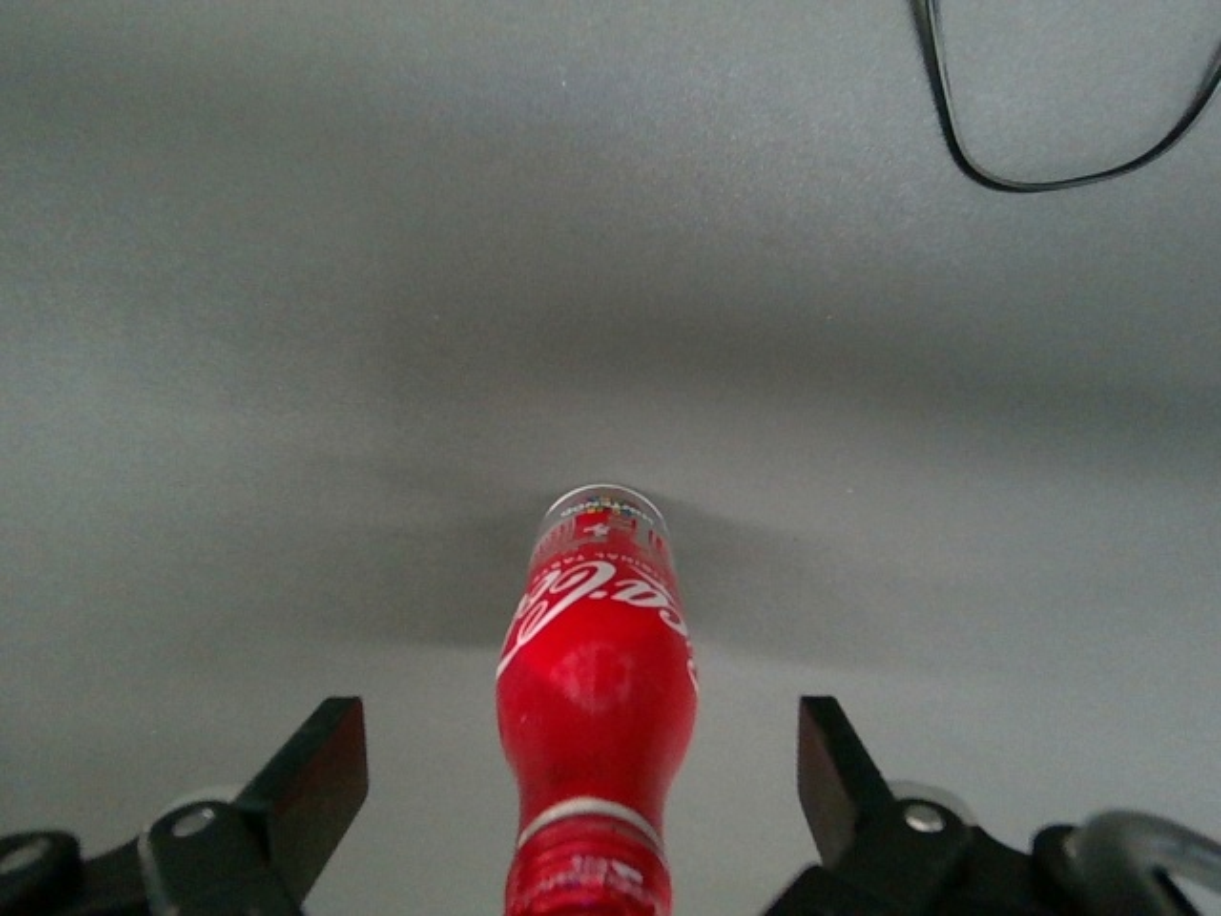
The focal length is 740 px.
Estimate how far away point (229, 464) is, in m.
0.281
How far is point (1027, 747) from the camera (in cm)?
31.2
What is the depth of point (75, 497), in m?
0.284
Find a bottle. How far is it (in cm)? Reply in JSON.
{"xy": [596, 672], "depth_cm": 15.7}
